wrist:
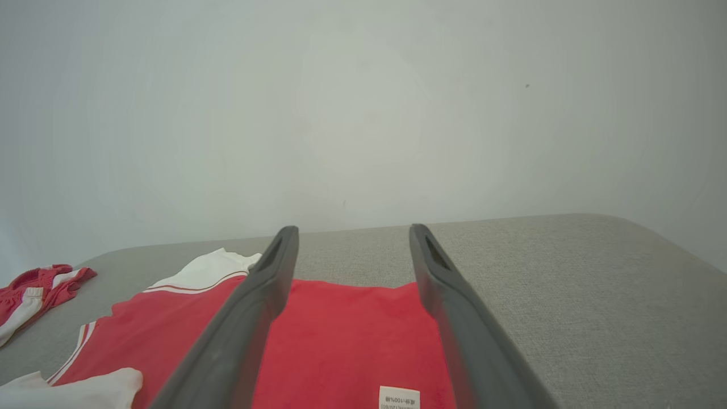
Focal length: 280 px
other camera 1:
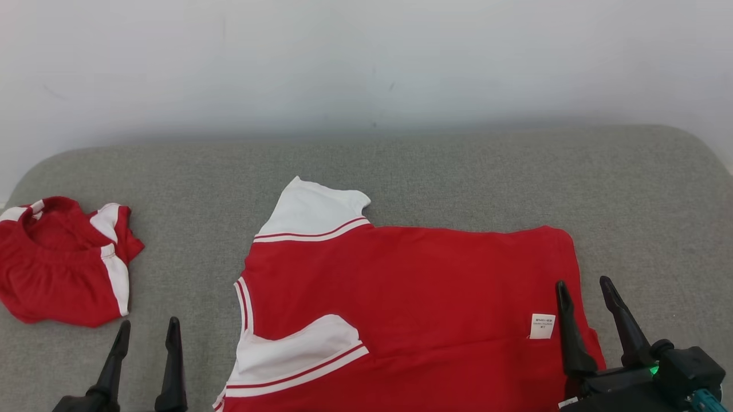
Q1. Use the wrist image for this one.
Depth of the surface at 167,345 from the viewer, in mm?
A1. 276

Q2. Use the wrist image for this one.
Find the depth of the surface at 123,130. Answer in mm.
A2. 652

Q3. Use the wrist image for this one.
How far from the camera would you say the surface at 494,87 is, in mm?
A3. 523

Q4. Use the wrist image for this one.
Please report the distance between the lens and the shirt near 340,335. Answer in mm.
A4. 257

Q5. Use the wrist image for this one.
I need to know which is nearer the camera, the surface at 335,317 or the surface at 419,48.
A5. surface at 335,317

